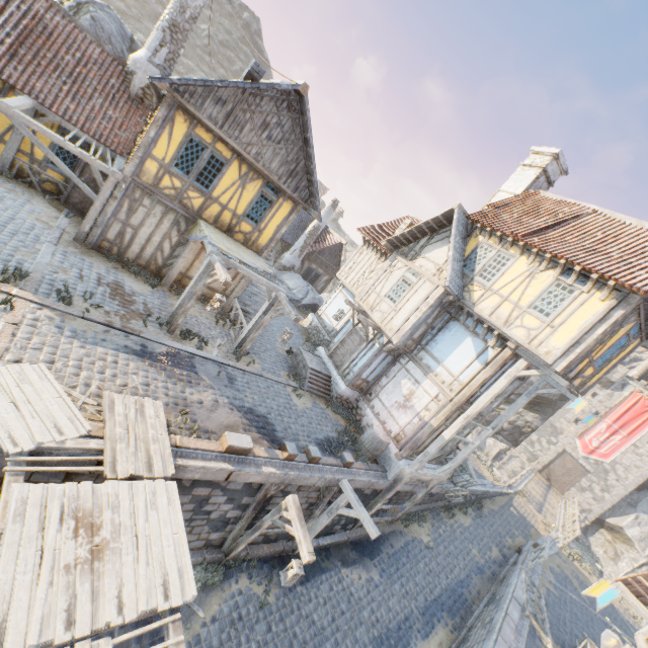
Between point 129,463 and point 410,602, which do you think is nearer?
point 129,463

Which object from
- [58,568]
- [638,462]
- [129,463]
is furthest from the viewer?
[638,462]

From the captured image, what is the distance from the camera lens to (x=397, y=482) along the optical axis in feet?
40.5

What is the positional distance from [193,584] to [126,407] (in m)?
3.70

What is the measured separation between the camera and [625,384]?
115 feet

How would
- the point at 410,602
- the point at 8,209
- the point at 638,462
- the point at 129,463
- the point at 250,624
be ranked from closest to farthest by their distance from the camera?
the point at 129,463, the point at 250,624, the point at 8,209, the point at 410,602, the point at 638,462

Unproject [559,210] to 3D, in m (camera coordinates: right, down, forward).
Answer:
(9.49, -4.59, 13.06)

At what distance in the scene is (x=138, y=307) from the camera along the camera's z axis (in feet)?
35.0

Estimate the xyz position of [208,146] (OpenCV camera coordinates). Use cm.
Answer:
(-404, -619, 1128)

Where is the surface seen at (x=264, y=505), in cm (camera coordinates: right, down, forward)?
(-173, 531, 946)

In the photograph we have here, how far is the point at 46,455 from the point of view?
5.41 metres

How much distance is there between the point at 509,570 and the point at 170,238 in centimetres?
2141

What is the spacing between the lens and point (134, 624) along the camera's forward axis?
7066 millimetres

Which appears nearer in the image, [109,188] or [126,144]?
[109,188]

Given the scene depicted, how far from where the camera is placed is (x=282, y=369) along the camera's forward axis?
1426 centimetres

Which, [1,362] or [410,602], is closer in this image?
[1,362]

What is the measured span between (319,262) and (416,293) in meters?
15.6

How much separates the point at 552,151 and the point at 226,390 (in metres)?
16.9

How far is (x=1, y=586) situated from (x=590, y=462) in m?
46.5

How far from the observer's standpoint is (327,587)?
10.9 m

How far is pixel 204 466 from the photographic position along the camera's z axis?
7.28m

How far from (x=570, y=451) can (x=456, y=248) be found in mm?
36363

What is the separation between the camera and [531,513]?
2233 centimetres
